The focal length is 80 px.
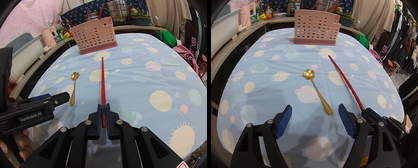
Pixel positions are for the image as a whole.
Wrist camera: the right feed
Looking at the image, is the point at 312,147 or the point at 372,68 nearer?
the point at 312,147

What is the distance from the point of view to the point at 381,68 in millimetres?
289

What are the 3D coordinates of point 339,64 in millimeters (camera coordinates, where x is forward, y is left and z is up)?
(238, -78, 63)

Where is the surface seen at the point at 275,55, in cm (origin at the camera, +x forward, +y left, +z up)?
(22.6, 13.0, 9.3)

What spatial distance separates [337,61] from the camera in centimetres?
24.5

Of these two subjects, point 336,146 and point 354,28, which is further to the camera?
point 354,28

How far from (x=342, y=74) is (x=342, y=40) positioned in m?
0.30

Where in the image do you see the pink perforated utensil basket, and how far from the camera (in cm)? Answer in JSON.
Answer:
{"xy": [316, 31], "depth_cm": 25.3}

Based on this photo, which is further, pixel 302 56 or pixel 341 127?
pixel 302 56

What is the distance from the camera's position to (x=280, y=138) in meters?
0.10

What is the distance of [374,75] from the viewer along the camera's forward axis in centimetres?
23.6

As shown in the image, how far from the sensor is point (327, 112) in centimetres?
14.1

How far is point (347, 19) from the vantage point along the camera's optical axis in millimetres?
611

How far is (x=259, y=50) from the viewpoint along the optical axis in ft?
0.78

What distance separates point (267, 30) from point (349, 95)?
36.31 inches

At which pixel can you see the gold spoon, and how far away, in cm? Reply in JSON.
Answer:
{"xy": [317, 90], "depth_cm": 17.0}

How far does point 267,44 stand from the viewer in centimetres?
27.2

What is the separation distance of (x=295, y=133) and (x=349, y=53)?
1.086 ft

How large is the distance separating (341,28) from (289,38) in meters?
0.71
